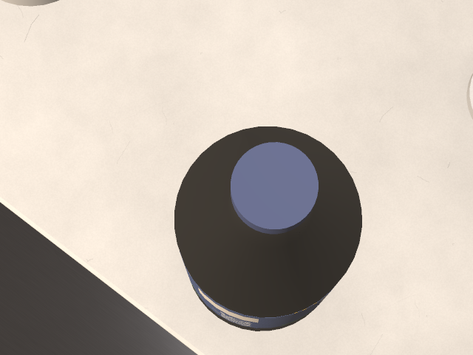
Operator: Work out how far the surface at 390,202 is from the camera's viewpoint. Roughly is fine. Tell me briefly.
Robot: Somewhere near 92 cm.
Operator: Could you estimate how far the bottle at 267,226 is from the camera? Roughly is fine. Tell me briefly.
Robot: Close to 62 cm.
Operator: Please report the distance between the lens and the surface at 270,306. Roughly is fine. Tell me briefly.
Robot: Approximately 72 cm.
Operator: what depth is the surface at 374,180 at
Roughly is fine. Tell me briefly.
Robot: Roughly 92 cm.
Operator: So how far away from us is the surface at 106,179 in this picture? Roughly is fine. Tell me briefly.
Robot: 92 cm, roughly.
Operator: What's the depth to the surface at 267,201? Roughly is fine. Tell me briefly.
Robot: The depth is 62 cm.
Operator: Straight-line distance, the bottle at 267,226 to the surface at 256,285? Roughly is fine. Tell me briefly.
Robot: Just about 9 cm.
